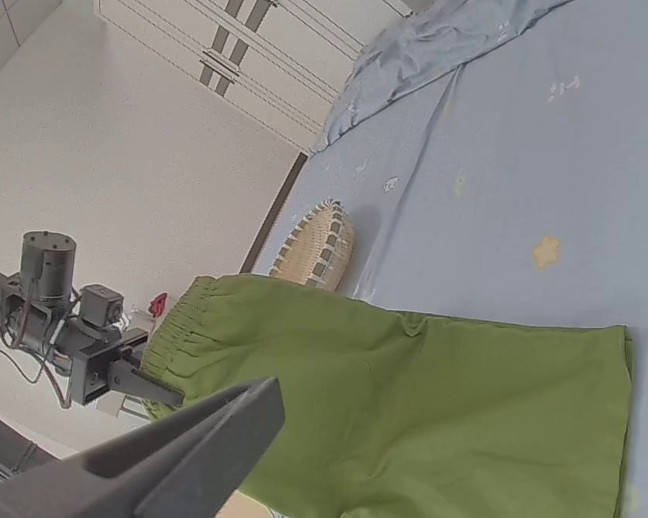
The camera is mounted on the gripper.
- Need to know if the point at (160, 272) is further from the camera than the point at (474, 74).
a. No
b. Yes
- b
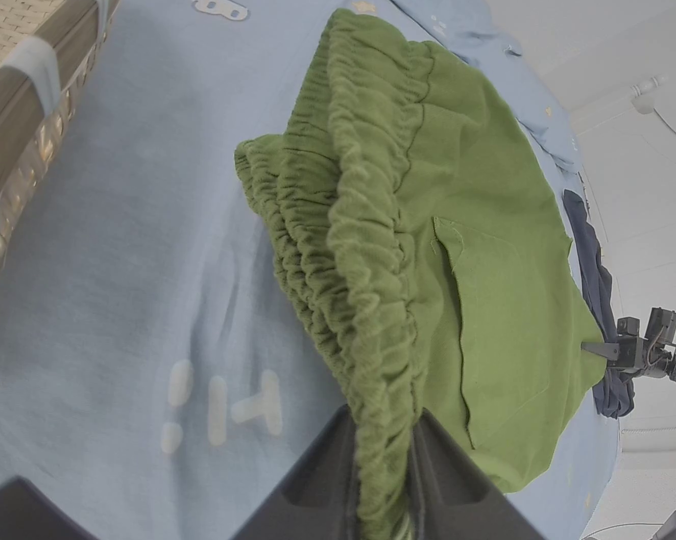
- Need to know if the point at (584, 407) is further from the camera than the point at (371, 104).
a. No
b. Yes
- b
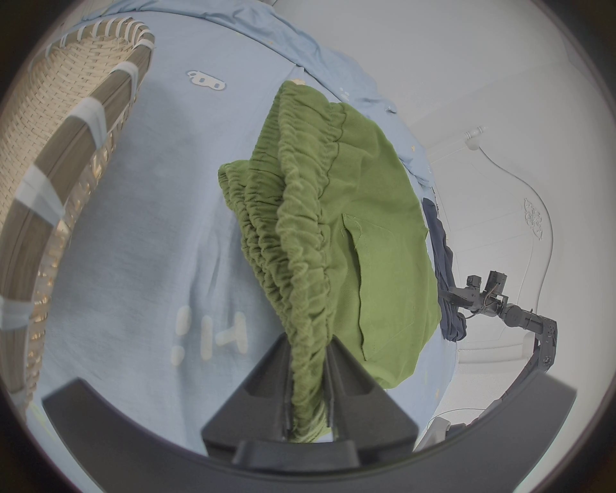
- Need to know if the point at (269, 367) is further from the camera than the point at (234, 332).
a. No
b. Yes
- a
